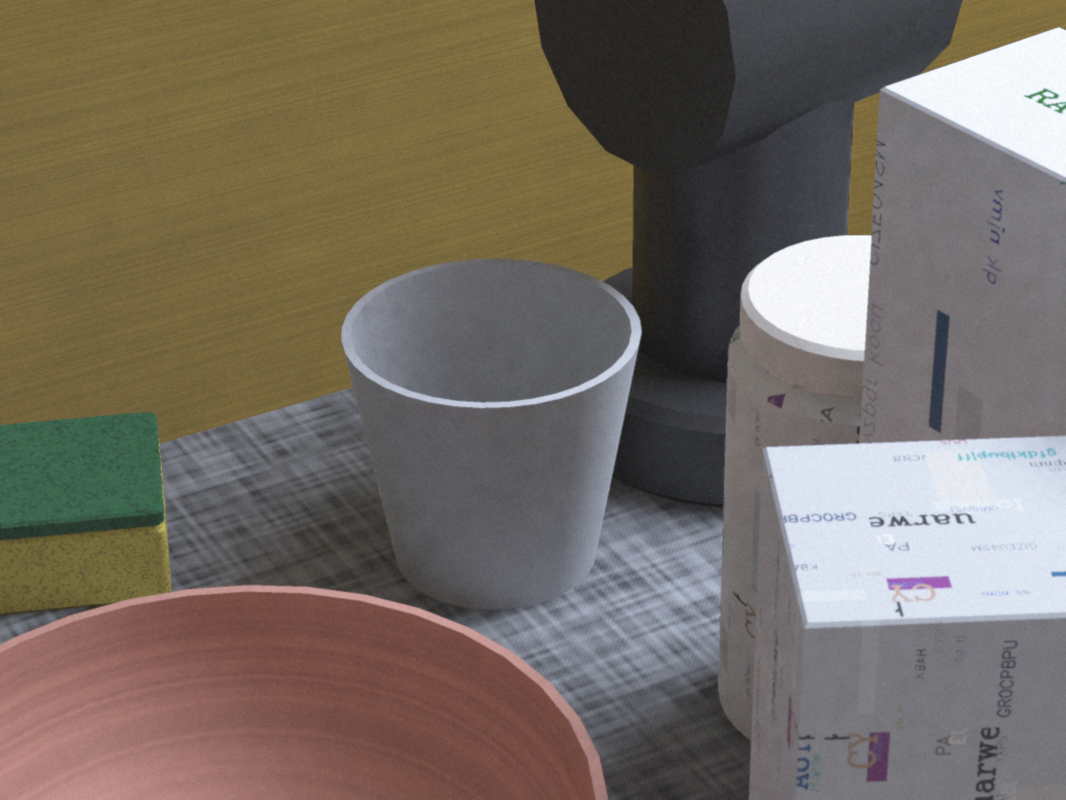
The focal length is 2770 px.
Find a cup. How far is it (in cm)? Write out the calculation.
Pixel: (494, 465)
Edges: (472, 259), (556, 596)
Size in pixels = √((556 − 472)² + (596 − 259)²) = 347 px
Physical size ≈ 11.1 cm
Depth = focal length × physical size ÷ size in pixels = 2770 × 11.1 ÷ 347 = 88.6 cm
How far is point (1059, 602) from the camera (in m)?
0.539
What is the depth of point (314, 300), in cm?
123.5
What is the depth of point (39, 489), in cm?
86.3
